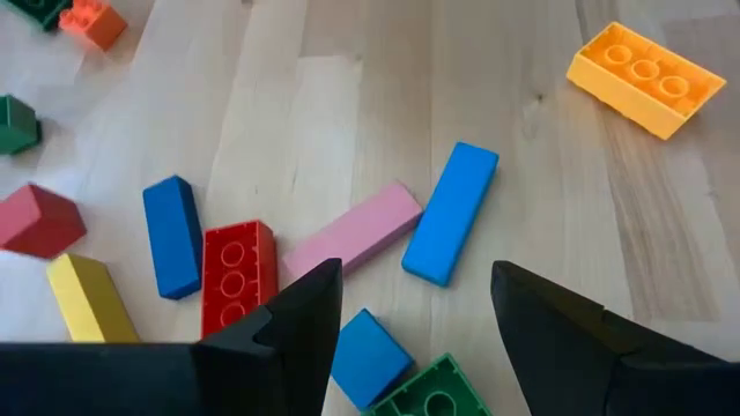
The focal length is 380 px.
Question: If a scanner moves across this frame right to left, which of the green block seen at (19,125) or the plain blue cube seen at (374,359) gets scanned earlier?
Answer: The plain blue cube.

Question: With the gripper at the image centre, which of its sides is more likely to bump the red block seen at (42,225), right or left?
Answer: Left.

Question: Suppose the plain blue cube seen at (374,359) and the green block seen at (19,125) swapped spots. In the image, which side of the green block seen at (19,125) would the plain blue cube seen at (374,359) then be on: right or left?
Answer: Left.

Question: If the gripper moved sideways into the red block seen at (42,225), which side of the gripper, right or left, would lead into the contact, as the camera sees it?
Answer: Left.

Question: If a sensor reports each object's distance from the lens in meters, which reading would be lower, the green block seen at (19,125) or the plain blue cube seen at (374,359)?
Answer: The plain blue cube.

